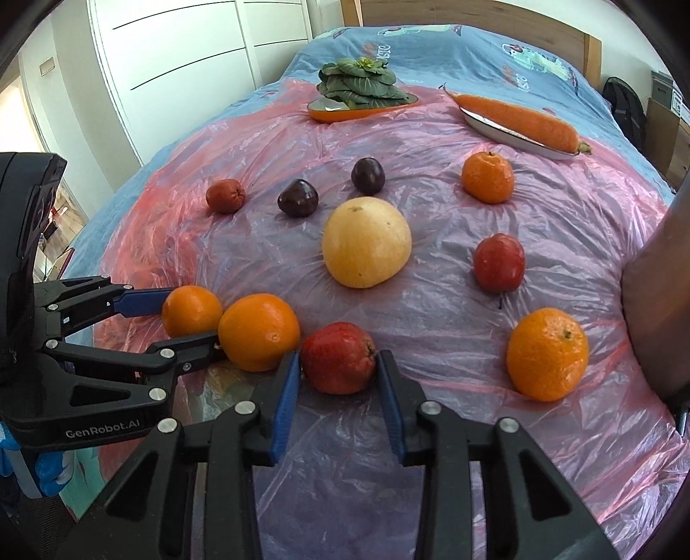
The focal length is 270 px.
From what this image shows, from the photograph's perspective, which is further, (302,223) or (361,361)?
(302,223)

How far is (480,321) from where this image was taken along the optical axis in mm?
118

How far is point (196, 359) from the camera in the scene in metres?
0.113

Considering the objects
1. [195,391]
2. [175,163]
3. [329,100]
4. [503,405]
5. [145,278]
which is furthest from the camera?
[329,100]

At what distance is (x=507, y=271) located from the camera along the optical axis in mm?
116

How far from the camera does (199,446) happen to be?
0.199 ft

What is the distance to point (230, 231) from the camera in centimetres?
18.4

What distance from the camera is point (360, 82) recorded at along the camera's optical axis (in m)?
0.282

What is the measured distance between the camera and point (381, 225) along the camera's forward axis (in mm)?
130

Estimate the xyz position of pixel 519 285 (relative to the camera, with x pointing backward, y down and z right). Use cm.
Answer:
(-11.9, -0.2, 9.8)

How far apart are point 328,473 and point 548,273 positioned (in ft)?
0.527

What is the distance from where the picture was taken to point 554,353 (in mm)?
81

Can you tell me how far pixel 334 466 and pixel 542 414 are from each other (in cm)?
9.5

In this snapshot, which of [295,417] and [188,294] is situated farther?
[188,294]

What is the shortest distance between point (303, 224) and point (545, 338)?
16.1 centimetres

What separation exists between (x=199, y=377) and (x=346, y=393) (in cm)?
7.9

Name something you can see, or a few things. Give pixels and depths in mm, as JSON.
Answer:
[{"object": "red apple", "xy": [339, 357], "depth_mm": 104}, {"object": "yellow grapefruit", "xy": [367, 241], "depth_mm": 130}]

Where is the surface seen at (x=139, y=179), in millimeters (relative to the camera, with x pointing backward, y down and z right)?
(-357, -201, -362)
